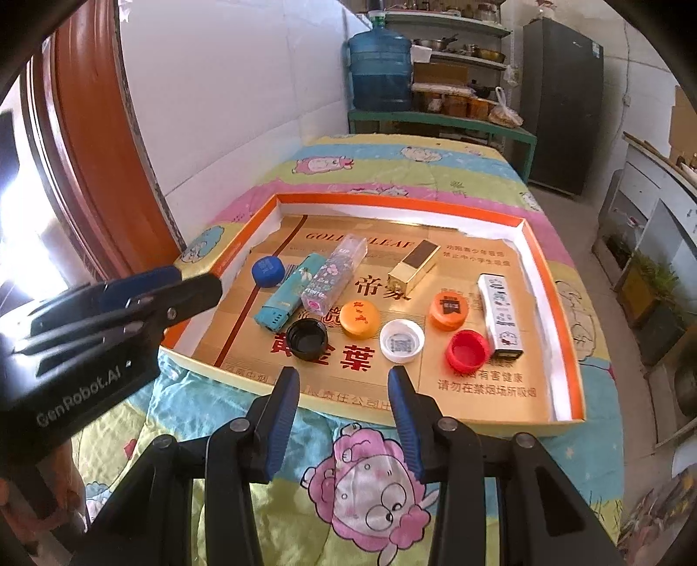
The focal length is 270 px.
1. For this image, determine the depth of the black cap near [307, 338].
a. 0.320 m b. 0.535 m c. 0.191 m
c
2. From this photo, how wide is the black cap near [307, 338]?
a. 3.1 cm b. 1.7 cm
a
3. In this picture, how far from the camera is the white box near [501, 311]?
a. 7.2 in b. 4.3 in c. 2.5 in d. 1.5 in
a
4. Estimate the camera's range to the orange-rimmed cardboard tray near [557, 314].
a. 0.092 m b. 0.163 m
b
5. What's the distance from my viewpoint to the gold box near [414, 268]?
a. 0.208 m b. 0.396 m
a
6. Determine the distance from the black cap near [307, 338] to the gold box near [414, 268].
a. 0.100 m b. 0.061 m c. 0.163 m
a
